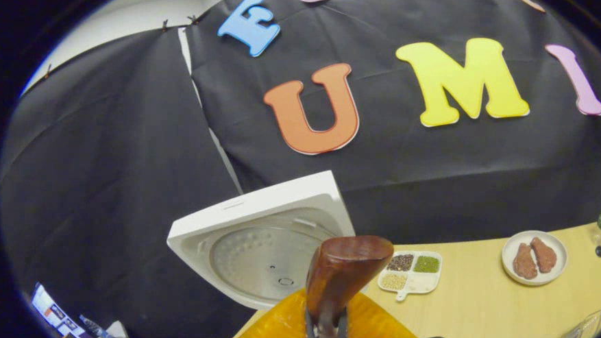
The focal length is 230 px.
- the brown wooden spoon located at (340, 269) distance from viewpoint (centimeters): 7.0
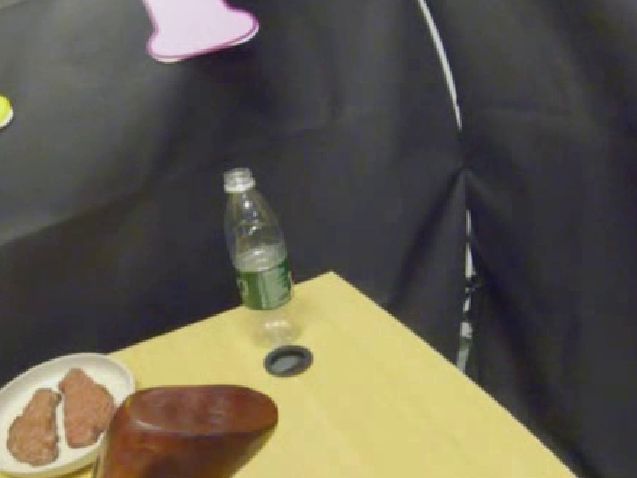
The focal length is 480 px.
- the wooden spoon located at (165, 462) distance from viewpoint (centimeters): 6.7
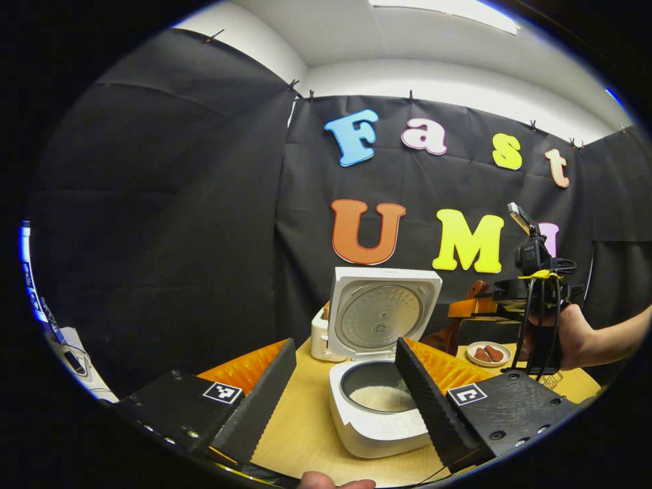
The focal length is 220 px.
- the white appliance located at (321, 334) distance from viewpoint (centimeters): 58.0
